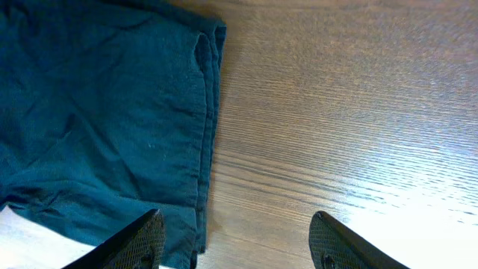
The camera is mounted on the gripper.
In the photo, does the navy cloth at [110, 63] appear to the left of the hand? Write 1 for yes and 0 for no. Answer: 1
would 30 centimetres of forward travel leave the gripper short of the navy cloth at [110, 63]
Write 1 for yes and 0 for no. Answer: 0
